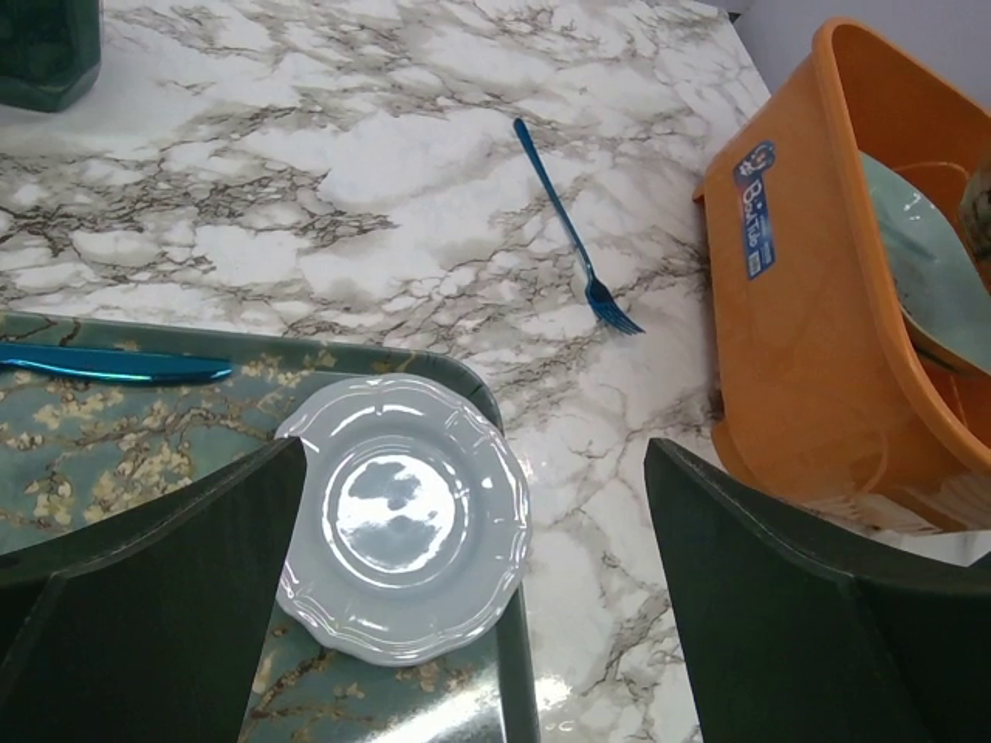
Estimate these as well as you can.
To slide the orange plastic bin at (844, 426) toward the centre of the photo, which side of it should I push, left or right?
right
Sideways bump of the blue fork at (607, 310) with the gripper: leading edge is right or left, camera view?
right
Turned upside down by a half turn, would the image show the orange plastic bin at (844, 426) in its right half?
no
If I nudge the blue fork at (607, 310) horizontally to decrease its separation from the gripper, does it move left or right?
left
